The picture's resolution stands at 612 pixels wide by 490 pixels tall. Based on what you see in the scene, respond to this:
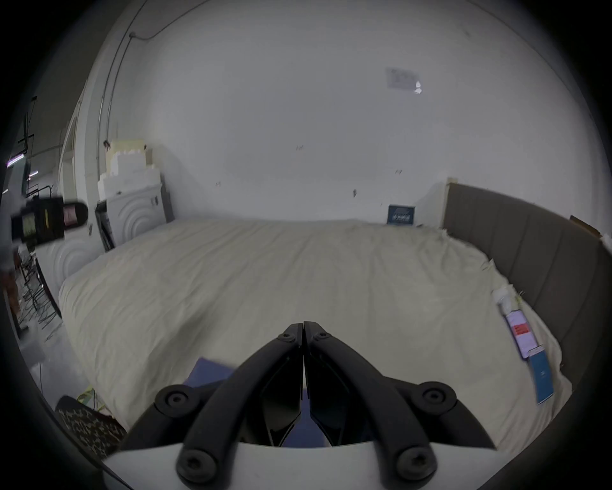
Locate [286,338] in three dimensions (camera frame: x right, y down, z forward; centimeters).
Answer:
(-1.0, 4.7, 8.4)

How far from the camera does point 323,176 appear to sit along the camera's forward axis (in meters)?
1.050

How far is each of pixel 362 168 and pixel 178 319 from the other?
110.7 cm

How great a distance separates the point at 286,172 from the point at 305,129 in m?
0.304

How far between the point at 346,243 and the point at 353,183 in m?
0.477

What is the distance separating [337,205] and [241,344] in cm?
96.4

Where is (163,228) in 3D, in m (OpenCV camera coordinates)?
(-1.024, -0.122, 1.031)

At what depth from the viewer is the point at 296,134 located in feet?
3.195

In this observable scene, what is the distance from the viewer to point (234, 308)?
39.4 cm

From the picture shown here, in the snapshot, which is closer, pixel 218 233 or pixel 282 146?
pixel 218 233

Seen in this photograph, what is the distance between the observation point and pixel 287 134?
98.5 centimetres

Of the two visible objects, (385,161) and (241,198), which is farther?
(241,198)

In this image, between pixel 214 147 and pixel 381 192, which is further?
pixel 214 147

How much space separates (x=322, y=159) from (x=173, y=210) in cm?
141.7

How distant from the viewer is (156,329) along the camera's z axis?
301mm

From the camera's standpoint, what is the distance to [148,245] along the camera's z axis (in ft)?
2.478

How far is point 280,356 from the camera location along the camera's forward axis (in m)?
0.069

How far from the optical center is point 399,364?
250 millimetres

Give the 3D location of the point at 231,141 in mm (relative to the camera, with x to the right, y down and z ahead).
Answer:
(-520, -725, 1056)

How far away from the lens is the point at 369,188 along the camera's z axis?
3.343ft

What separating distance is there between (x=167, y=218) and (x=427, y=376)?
6.418ft
